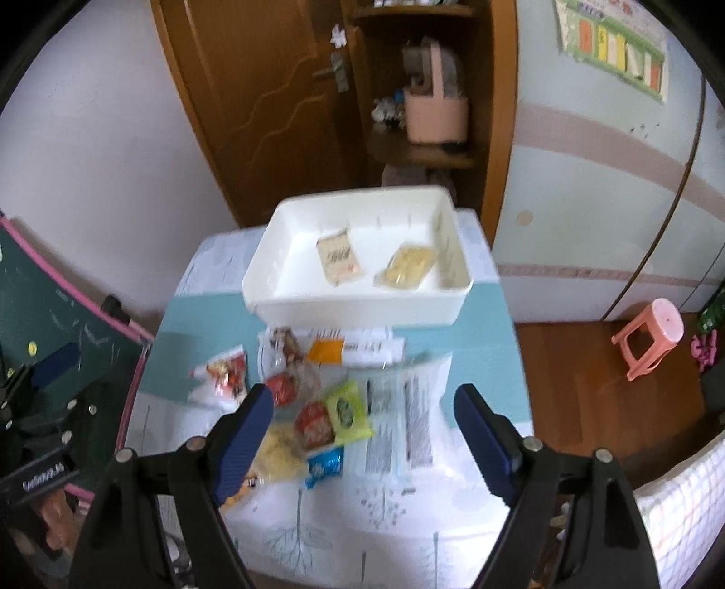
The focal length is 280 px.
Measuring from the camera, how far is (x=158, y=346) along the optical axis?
44.6cm

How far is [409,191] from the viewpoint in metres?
0.46

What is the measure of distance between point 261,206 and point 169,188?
58.3 centimetres

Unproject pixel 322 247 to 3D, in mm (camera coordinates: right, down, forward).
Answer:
(-77, -120, 506)

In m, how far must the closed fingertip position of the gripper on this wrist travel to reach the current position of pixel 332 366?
0.25

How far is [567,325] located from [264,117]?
5.687ft

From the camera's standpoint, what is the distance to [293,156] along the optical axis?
1192 mm

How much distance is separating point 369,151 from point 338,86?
557 mm

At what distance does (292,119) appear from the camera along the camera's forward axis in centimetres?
102.2

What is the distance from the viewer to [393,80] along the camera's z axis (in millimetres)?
833

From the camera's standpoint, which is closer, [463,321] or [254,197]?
[463,321]

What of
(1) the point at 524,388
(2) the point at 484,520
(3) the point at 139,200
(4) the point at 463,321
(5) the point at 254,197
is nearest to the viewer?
(2) the point at 484,520

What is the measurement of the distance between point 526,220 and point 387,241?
47.3 centimetres

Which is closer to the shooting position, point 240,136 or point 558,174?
point 558,174

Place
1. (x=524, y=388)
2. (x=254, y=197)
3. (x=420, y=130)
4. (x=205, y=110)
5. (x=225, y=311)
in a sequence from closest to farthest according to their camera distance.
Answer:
(x=524, y=388)
(x=225, y=311)
(x=420, y=130)
(x=205, y=110)
(x=254, y=197)

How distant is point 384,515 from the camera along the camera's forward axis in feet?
0.84

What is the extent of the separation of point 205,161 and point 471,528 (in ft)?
5.61

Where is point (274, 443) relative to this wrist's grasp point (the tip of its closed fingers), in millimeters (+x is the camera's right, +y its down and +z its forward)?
(-103, 114, 151)

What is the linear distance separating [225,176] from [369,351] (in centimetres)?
145.6

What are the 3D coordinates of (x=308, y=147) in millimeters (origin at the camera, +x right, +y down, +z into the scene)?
(-266, -791, 1146)

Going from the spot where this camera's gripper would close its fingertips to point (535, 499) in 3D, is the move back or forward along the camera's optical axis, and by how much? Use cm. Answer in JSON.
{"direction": "back", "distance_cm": 8.2}

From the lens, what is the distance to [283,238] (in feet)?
1.64

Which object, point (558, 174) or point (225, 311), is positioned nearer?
point (225, 311)

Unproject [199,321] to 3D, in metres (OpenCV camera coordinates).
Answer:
(-0.315, 0.017, 0.466)

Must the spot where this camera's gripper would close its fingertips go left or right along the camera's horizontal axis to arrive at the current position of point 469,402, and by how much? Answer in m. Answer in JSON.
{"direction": "right", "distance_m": 0.039}

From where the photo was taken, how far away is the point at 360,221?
0.52 meters

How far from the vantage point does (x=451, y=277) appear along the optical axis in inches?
16.73
